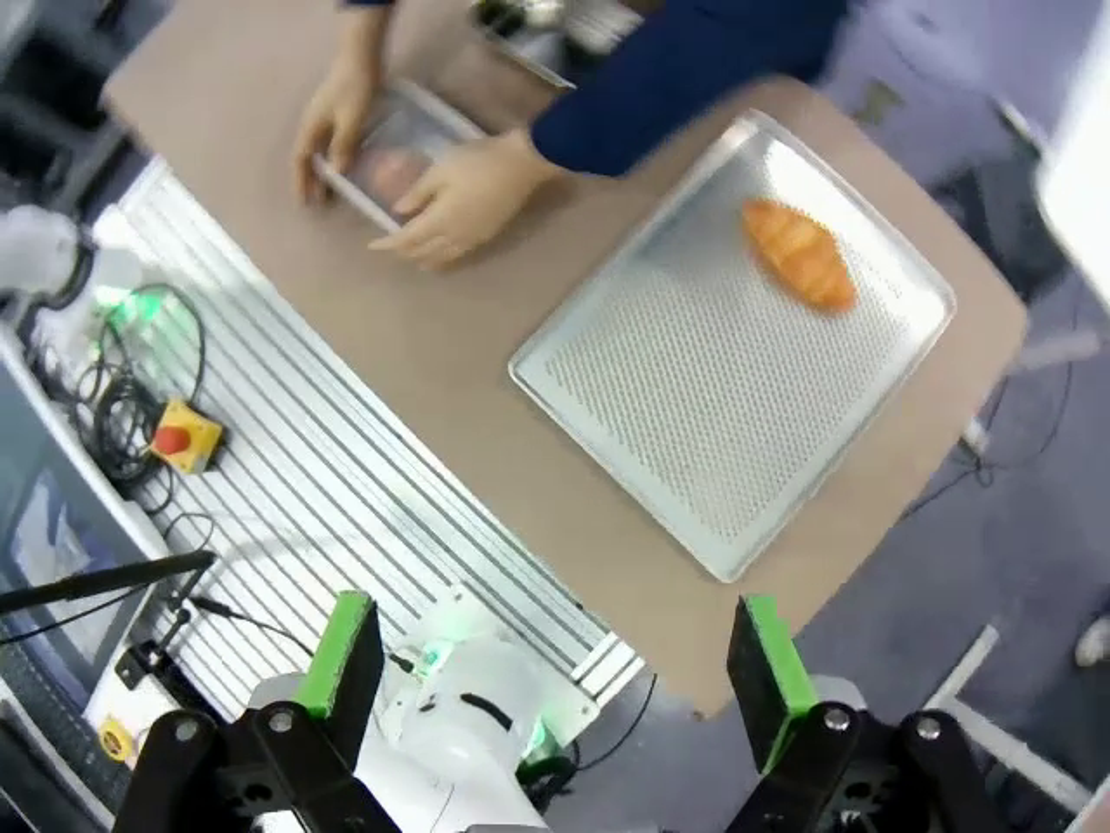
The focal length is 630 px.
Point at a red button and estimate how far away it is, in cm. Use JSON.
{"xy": [182, 439], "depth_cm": 70.5}
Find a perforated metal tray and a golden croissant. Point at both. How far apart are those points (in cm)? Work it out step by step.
Perforated metal tray: at (694, 400), depth ~ 61.5 cm
Golden croissant: at (802, 255), depth ~ 57.2 cm
Gap across the image ~ 17.4 cm
Depth gap = 61.5 - 57.2 = 4.3 cm
Distance = sqrt(gap across the image**2 + depth gap**2) = sqrt(17.4**2 + 4.3**2) = 17.9 cm
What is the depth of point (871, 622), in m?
1.437
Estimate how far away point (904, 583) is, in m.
1.436
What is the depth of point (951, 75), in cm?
149.6
